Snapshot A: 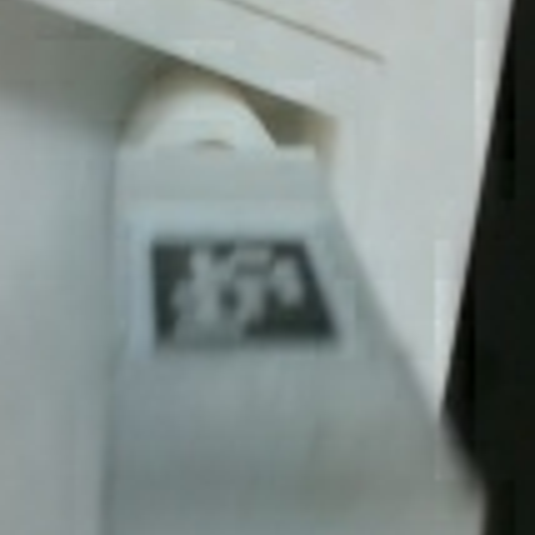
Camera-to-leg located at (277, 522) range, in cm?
6.4 centimetres.
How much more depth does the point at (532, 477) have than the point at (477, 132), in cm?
4.6 centimetres.
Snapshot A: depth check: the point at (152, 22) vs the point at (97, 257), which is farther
The point at (97, 257).
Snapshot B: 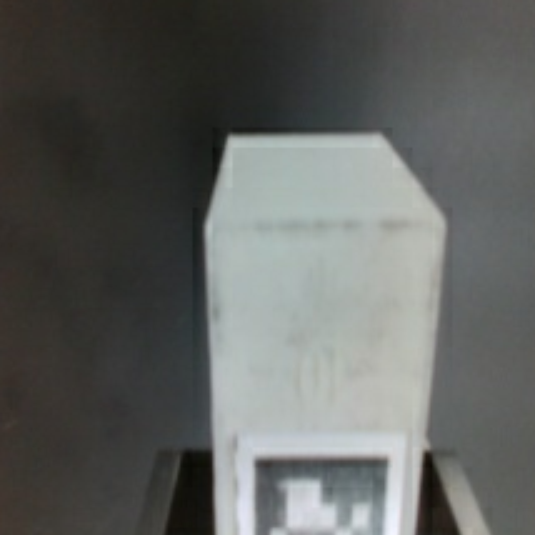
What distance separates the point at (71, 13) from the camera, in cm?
12.2 centimetres.
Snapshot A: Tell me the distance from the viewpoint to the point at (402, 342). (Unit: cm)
14.3 centimetres.
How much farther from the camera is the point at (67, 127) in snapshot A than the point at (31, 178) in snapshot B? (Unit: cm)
2.1 centimetres.
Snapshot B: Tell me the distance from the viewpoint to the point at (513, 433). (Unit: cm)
16.0 centimetres.
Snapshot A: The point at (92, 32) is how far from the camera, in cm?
15.0 centimetres.
